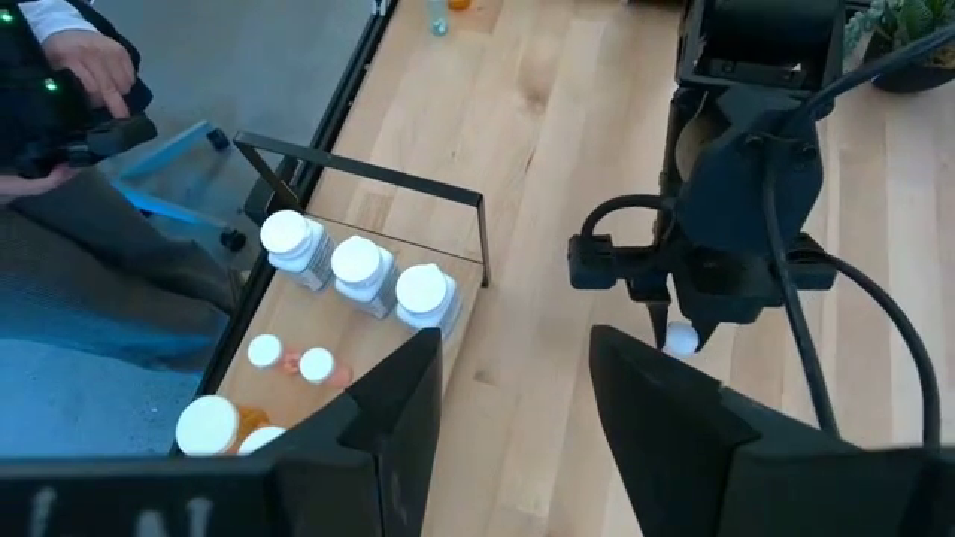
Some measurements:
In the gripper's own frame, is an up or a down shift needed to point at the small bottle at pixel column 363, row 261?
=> down
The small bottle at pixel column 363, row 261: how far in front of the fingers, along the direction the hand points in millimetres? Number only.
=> 267
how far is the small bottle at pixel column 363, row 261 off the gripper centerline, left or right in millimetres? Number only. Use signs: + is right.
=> -101
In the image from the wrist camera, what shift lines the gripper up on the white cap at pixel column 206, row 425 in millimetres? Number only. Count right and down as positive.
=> -216, 186
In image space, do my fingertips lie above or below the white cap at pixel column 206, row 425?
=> above
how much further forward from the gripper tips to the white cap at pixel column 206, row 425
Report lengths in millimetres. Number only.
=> 204
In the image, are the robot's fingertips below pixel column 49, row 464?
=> no
